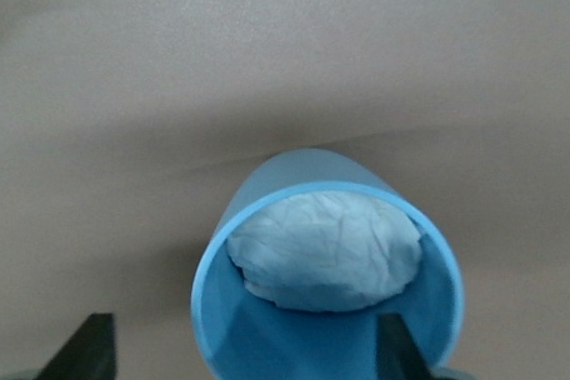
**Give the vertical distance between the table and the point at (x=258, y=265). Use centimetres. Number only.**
5.7

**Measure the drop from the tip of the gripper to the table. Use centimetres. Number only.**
8.2

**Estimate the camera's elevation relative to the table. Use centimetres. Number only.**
23.2

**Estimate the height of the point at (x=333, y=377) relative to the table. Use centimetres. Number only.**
8.6

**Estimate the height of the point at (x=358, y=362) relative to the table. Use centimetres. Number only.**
8.0

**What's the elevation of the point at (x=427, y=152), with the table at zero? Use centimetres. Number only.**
0.0

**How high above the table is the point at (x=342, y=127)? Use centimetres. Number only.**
0.0

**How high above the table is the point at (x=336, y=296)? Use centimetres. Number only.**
5.5

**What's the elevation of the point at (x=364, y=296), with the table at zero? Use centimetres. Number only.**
5.7

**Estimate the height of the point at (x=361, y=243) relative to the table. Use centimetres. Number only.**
5.8

